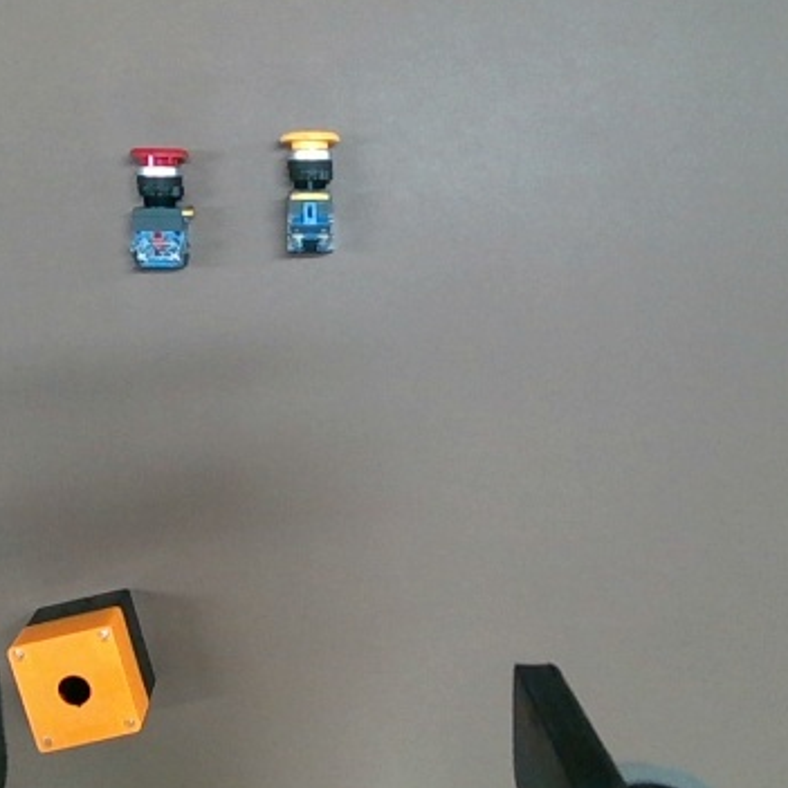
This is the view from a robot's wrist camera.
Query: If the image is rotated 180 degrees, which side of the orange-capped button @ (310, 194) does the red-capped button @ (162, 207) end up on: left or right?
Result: right
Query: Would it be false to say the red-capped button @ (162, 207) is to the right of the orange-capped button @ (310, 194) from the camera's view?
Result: yes
